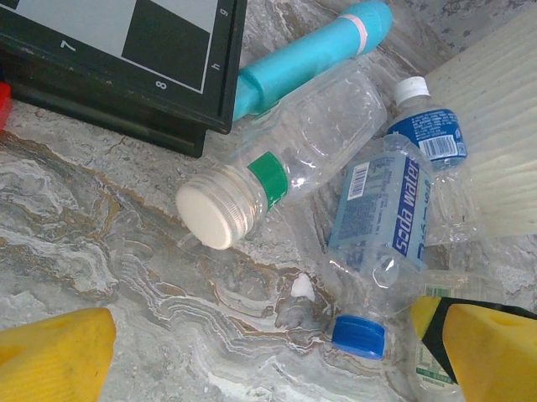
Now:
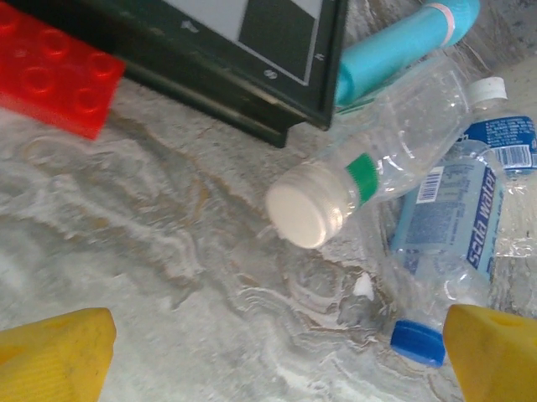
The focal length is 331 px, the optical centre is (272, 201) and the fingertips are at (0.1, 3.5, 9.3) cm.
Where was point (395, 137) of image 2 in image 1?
[298, 135]
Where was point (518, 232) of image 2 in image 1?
[454, 218]
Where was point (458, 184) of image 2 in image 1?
[381, 176]
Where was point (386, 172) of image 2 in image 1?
[293, 169]
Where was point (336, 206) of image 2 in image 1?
[240, 205]
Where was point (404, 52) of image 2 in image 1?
[316, 60]
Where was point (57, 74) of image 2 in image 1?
out of view
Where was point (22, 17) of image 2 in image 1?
out of view
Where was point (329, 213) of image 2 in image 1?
[233, 213]
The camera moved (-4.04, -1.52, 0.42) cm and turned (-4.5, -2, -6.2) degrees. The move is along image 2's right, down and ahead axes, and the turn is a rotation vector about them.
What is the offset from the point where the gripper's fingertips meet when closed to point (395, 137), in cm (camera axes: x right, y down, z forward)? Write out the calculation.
Match in image 1: (298, 135)
Lens distortion: small
Without the rotation = (298, 135) rotated by (4.5, 2, 6.2) degrees = (319, 111)
Disparity in x = 319 − 395 = -76 px
Pixels from centre = 319 − 272 = 47 px
Depth = (focal length × move right − pixels from centre × move ahead) / disparity = (331 × (-4.04) − 47 × 0.42) / (-76) = (-1337.24 − 19.74) / (-76) = -1356.98 / (-76) = 17.9 cm
Right of the camera = (x − centre x) × depth / focal length = (395 − 272) × 17.9 / 331 = 6.7 cm
Down from the camera = (y − centre y) × depth / focal length = (137 − 201) × 17.9 / 331 = -3.5 cm
Offset = (right, down, depth) − fingertips = (6.7, -3.5, 17.9) − (0.1, 3.5, 9.3) = (6.6, -7.0, 8.6) cm
Between the fingers? no
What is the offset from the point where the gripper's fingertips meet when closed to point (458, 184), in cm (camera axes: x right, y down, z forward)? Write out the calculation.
Match in image 1: (381, 176)
Lens distortion: small
Without the rotation = (381, 176) rotated by (4.5, 2, 6.2) degrees = (398, 162)
Disparity in x = 398 − 458 = -60 px
Pixels from centre = 398 − 272 = 126 px
Depth = (focal length × move right − pixels from centre × move ahead) / disparity = (331 × (-4.04) − 126 × 0.42) / (-60) = (-1337.24 − 52.92) / (-60) = -1390.16 / (-60) = 23.2 cm
Right of the camera ≈ 13.2 cm
Down from the camera ≈ -1.2 cm
Offset = (right, down, depth) − fingertips = (13.2, -1.2, 23.2) − (0.1, 3.5, 9.3) = (13.1, -4.7, 13.9) cm
Between the fingers? no
